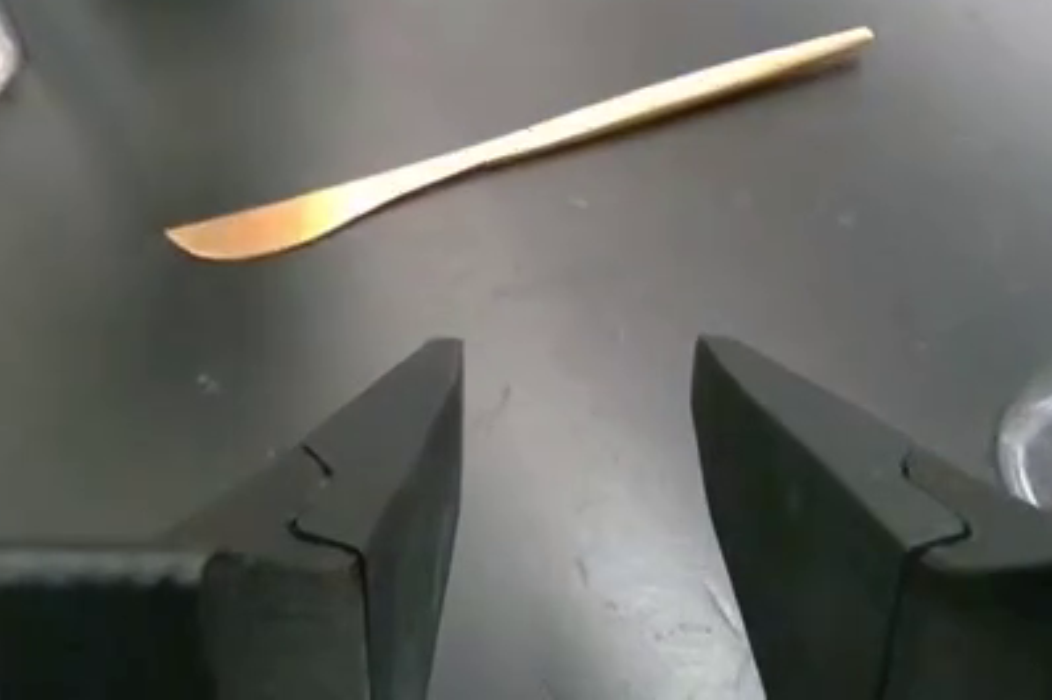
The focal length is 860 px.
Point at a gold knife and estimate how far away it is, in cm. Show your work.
Position in the image: (514, 146)
Edge pixels: (186, 252), (862, 49)
Size in the image = sqrt((862 - 186)^2 + (252 - 49)^2) = 706 px
Actual size: about 22.3 cm
Depth = focal length * actual size / size in the image = 860 * 22.3 / 706 = 27.2 cm
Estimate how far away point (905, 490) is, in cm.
6.7
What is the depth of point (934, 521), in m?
0.062
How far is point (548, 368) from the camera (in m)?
0.222
